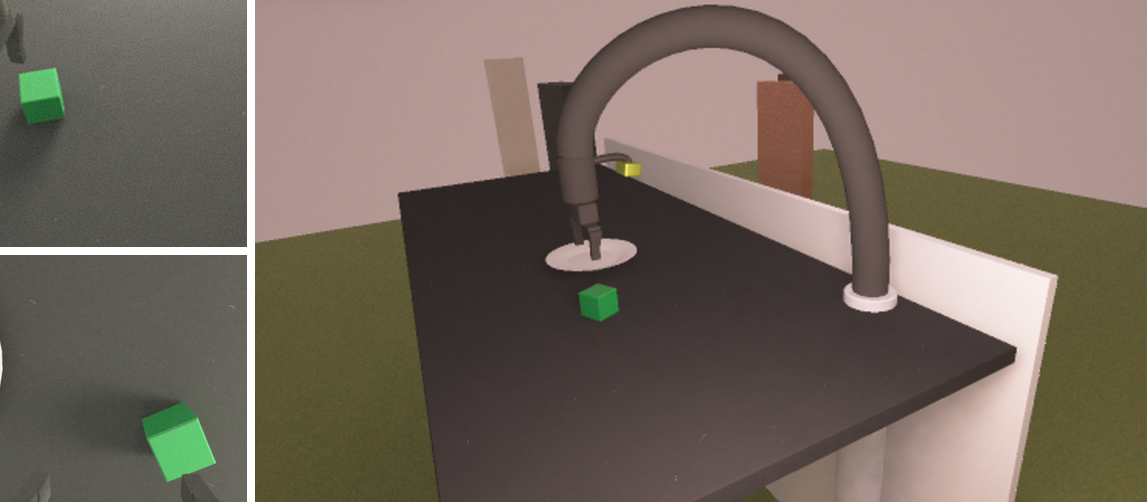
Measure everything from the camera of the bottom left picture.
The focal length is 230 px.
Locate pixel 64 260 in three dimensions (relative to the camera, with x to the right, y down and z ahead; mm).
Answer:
(-54, -107, 206)

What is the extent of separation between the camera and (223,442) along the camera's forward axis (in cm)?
24.3

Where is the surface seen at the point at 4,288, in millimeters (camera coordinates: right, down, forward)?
(-111, -84, 210)

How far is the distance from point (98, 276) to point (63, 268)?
3.3cm

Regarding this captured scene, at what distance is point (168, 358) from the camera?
0.22 m

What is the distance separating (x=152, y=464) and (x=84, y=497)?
0.281 ft

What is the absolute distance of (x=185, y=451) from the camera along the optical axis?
0.19 metres

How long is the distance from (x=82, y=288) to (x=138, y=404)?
12.5cm

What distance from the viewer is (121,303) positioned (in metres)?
0.21

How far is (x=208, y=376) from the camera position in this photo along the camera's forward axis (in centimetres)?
22.9

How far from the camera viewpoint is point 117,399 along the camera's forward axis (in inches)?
9.15

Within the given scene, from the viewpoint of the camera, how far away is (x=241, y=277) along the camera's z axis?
21.1cm

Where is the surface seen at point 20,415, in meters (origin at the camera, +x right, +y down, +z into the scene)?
(-0.107, 0.038, 0.234)

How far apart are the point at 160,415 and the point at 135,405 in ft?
0.09

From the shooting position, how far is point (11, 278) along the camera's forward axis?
208 mm

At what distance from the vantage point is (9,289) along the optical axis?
21.0 cm
